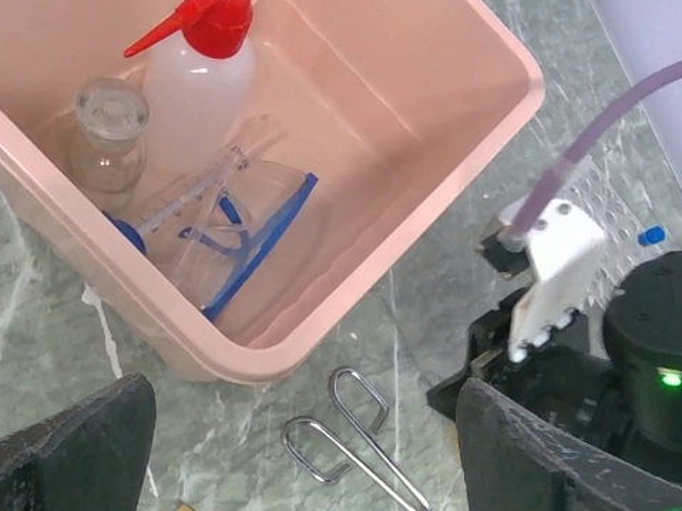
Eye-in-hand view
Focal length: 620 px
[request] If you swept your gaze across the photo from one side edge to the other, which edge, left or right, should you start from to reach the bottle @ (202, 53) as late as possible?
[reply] Right
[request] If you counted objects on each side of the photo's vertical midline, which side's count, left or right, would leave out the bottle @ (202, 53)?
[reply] Right
